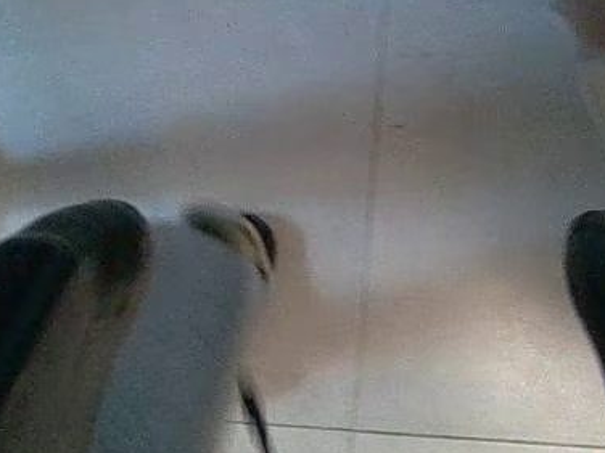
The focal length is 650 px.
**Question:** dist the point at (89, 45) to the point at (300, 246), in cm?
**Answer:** 26.7 centimetres

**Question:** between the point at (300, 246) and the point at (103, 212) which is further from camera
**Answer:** the point at (300, 246)

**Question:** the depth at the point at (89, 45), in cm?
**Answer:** 57.9 centimetres

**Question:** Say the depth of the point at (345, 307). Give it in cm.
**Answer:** 62.6 centimetres

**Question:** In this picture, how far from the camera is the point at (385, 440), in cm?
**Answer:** 65.1 centimetres

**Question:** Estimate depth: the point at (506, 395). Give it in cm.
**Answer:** 63.9 centimetres

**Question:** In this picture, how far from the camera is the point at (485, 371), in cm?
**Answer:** 63.6 centimetres

